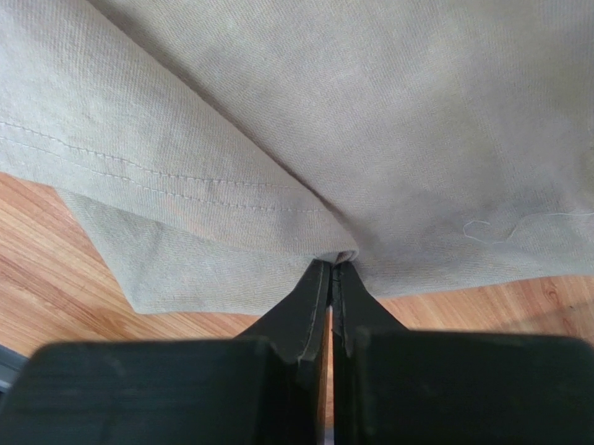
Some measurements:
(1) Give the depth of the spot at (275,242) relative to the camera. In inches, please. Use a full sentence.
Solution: In camera coordinates, the spot at (275,242) has a depth of 5.5 inches.
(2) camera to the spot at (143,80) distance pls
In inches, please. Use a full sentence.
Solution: The camera sees the spot at (143,80) at a depth of 4.6 inches.
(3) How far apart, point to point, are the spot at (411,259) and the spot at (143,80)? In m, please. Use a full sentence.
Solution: In the real scene, the spot at (411,259) and the spot at (143,80) are separated by 0.106 meters, point to point.
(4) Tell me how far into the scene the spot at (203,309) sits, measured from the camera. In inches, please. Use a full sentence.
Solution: The range from the camera to the spot at (203,309) is 7.1 inches.
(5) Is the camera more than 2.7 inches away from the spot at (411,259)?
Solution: yes
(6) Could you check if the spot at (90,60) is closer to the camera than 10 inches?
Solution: yes
